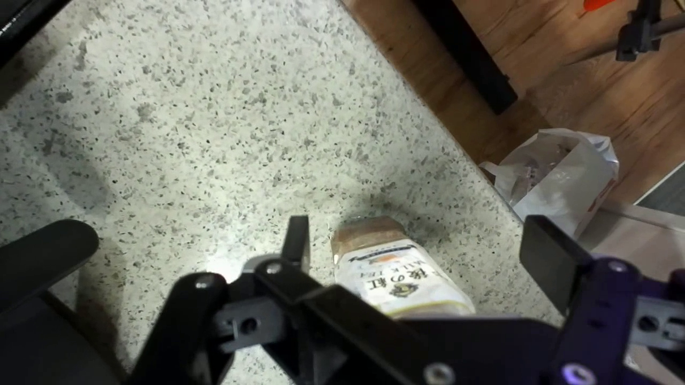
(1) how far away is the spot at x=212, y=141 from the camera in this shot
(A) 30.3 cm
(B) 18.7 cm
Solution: (A)
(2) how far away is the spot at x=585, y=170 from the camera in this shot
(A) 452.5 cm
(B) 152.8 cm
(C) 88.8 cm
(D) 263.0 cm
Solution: (C)
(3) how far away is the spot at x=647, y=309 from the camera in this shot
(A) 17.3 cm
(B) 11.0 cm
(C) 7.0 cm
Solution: (B)
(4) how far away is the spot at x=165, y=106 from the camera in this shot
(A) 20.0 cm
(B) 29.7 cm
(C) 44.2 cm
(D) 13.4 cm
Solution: (B)
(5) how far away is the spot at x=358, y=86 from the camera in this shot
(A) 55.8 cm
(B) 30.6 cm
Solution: (B)
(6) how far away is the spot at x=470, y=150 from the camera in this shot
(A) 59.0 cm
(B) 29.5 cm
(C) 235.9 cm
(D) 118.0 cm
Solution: (D)
